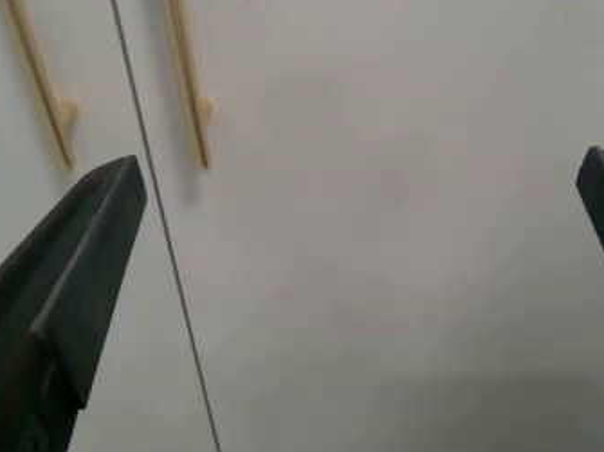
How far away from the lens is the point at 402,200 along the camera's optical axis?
363mm

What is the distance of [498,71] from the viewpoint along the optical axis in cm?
30.3

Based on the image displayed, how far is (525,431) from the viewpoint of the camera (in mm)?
537

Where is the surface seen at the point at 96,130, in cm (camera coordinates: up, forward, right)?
(5.5, 33.5, -11.7)

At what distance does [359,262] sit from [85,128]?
0.630 feet

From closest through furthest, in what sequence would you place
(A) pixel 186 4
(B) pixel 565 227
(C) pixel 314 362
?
(A) pixel 186 4, (B) pixel 565 227, (C) pixel 314 362

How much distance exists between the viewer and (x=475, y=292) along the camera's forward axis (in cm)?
41.7

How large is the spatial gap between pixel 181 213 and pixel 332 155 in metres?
0.105

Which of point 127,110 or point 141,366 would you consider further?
point 141,366

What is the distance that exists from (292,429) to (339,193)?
281 millimetres

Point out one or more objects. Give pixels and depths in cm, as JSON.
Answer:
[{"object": "cabinet door handles", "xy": [179, 20], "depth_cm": 28.1}]

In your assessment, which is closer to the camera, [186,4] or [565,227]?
[186,4]

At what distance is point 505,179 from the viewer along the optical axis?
34.9 centimetres

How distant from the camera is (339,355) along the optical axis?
47.0cm

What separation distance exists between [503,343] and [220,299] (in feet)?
0.719

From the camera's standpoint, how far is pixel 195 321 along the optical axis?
447 mm

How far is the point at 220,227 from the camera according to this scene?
382 millimetres

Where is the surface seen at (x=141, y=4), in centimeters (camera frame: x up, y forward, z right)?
(10.9, 28.5, -7.9)
